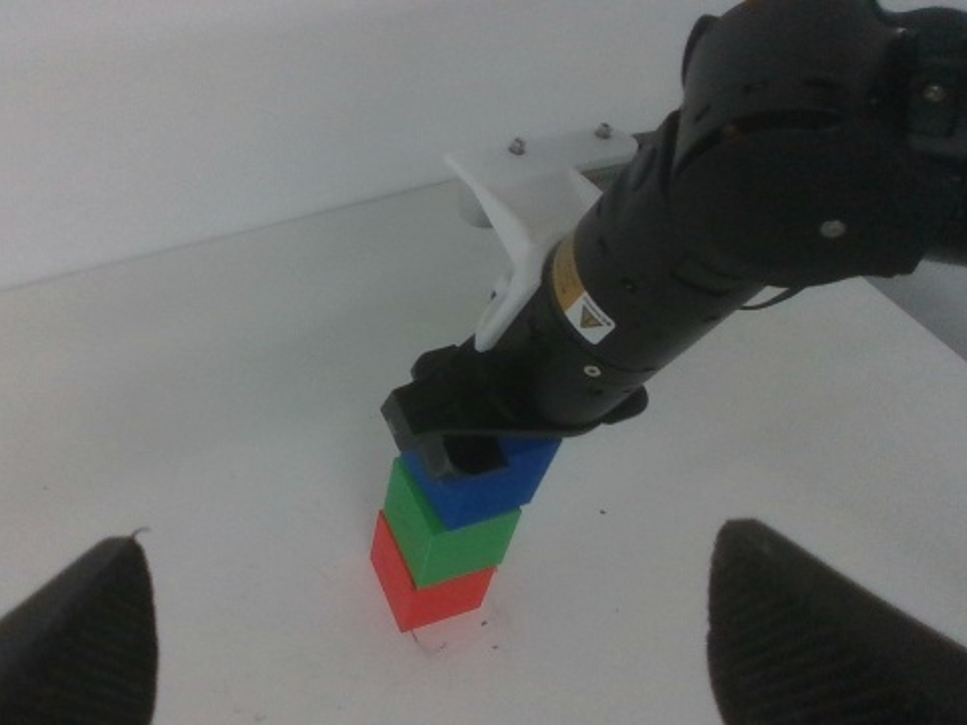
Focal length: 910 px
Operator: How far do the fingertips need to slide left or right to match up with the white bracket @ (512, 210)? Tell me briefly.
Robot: Something like 3.6 cm right.
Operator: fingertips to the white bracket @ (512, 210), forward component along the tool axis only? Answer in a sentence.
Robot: The white bracket @ (512, 210) is 22.4 cm ahead.
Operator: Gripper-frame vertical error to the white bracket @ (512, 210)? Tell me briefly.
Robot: Just 0.7 cm up.
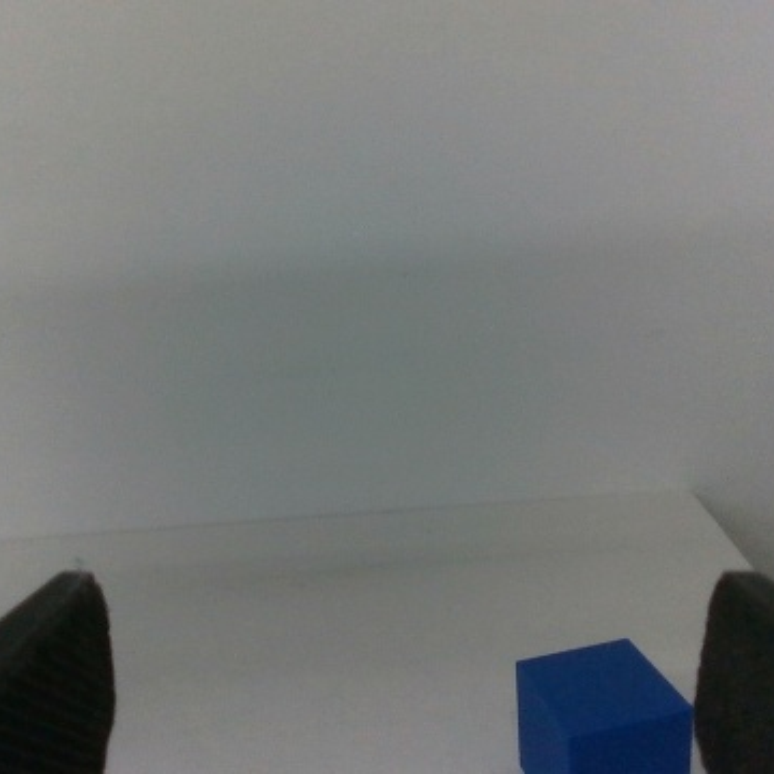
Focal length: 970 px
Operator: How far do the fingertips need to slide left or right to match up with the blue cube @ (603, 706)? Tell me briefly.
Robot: Something like 8.0 cm right.
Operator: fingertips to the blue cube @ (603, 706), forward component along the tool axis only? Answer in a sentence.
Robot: The blue cube @ (603, 706) is 18.3 cm ahead.
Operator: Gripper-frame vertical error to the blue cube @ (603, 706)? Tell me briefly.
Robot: Just 15.4 cm down.
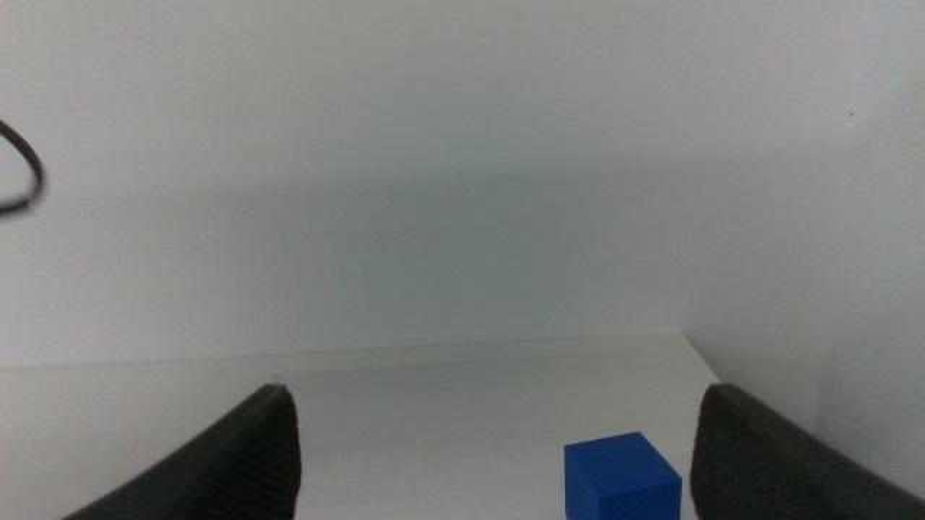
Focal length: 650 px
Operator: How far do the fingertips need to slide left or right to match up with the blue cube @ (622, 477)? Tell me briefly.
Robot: Something like 7.6 cm right.
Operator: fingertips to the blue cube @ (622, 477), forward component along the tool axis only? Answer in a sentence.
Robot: The blue cube @ (622, 477) is 18.3 cm ahead.
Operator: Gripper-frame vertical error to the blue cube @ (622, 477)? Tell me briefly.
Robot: Just 15.6 cm down.
